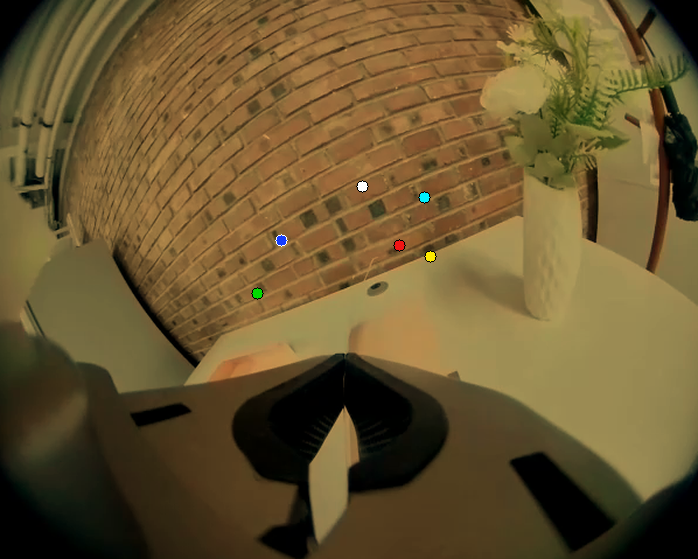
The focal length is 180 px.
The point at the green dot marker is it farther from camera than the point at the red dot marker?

yes

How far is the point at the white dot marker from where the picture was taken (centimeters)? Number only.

41.7

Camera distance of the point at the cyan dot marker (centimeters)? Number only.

42.5

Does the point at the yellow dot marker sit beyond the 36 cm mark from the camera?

yes

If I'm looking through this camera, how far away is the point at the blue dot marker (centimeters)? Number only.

49.1

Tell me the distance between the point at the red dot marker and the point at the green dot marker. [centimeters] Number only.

49.9

